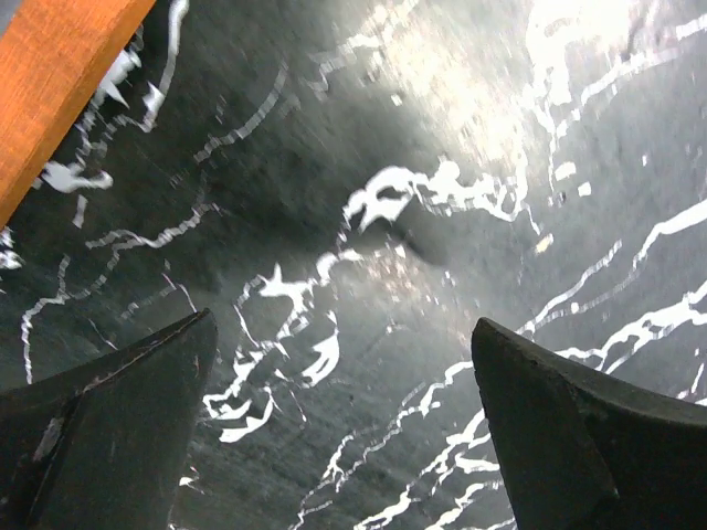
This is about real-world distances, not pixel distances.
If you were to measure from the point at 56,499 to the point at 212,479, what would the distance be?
0.527ft

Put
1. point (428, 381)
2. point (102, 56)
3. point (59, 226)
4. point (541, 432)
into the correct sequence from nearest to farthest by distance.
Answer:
point (541, 432) < point (102, 56) < point (59, 226) < point (428, 381)

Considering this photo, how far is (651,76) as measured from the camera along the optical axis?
5.54 inches

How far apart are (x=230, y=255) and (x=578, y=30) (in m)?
0.136

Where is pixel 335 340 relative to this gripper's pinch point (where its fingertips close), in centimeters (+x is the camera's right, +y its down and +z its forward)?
(-0.3, 1.1, 3.1)

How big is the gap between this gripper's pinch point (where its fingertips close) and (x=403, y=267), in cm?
3.5

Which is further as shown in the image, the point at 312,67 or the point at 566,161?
the point at 566,161

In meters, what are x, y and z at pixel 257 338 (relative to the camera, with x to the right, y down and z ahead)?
(-0.036, 0.029, 0.176)

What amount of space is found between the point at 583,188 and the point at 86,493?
0.563 feet

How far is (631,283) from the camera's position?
0.180 meters

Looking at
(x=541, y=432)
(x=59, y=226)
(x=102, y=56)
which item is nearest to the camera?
(x=541, y=432)

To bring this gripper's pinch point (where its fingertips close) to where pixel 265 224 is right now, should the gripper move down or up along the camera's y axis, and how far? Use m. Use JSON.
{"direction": "up", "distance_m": 0.034}

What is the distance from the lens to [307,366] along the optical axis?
7.30 inches

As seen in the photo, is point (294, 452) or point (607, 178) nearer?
point (607, 178)

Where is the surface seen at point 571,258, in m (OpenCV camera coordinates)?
(0.090, -0.004, 0.172)

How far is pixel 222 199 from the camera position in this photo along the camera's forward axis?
0.485ft

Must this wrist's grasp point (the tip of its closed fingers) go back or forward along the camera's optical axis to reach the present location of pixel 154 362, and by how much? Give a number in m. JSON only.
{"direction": "back", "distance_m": 0.045}

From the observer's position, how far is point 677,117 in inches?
5.84

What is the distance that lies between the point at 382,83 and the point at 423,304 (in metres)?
0.085

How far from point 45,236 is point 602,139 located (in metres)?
0.196

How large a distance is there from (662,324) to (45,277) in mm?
255

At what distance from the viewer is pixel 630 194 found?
161mm

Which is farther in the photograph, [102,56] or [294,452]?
[294,452]

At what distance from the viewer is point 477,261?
16.8 centimetres

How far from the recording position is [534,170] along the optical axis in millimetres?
153

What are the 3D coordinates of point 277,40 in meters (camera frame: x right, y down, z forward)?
(-0.020, -0.067, 0.127)

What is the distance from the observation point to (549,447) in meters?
0.091
